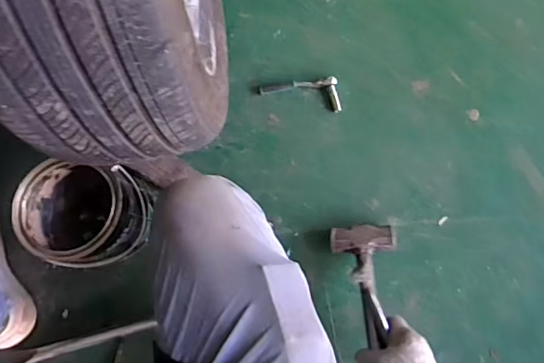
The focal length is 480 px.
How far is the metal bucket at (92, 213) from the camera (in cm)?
80.4
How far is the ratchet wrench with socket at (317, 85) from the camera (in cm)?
92.9
